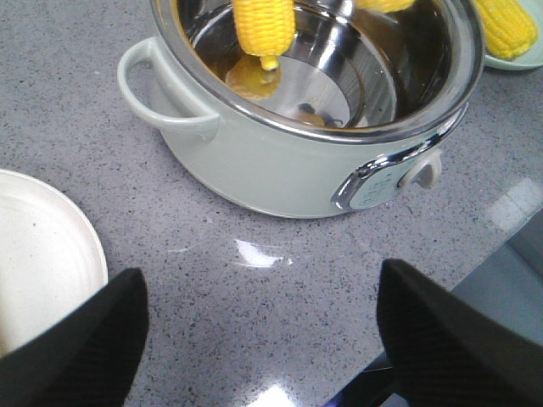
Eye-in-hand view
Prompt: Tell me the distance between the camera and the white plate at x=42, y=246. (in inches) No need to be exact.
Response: ~12 in.

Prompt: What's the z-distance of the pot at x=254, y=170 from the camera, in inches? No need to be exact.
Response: ~11 in.

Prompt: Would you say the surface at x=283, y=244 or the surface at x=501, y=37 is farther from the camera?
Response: The surface at x=501, y=37.

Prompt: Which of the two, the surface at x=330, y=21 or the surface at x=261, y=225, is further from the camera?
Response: The surface at x=330, y=21.

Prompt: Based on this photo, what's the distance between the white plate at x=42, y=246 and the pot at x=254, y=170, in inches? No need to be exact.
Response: ~6 in.

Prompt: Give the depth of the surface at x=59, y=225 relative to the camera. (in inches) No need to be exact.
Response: ~12 in.

